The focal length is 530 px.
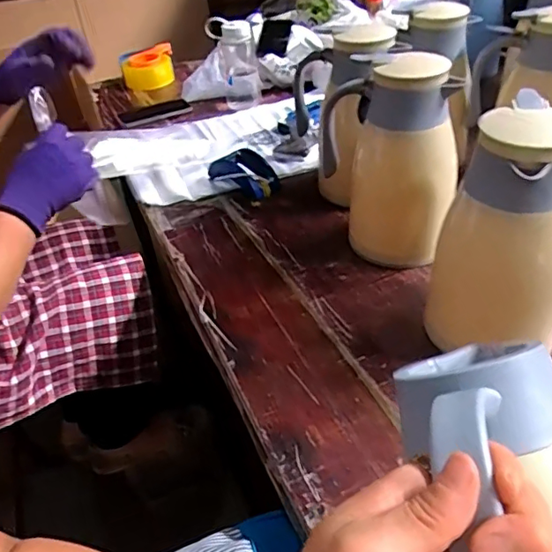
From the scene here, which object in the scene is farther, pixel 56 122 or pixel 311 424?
pixel 56 122

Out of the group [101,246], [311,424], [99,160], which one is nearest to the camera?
[311,424]

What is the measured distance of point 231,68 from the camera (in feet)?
4.143

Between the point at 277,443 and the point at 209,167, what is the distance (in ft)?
1.963

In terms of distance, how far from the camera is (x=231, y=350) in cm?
62.1

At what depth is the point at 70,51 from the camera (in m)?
0.776

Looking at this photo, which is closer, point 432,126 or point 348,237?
point 432,126

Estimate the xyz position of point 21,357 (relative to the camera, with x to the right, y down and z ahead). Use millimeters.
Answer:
(-352, 113, 735)

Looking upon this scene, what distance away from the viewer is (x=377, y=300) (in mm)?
678

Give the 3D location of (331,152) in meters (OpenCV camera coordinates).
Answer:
(0.081, -0.179, 0.767)

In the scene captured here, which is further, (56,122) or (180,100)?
(180,100)

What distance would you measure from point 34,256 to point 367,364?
2.179 ft

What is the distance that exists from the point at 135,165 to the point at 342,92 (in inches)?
15.40

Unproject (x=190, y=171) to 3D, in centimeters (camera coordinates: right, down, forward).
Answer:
(-16.0, -19.5, 99.0)

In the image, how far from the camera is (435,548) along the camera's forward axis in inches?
7.71

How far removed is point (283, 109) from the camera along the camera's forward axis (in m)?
1.201

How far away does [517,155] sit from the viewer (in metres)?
0.457

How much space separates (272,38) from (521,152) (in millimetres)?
1072

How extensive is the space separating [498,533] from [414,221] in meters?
0.527

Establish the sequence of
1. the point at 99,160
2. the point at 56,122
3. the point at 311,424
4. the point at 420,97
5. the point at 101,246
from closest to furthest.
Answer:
1. the point at 311,424
2. the point at 420,97
3. the point at 56,122
4. the point at 99,160
5. the point at 101,246

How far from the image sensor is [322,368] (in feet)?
1.967

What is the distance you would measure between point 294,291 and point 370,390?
7.22 inches

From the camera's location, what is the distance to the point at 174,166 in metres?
0.968
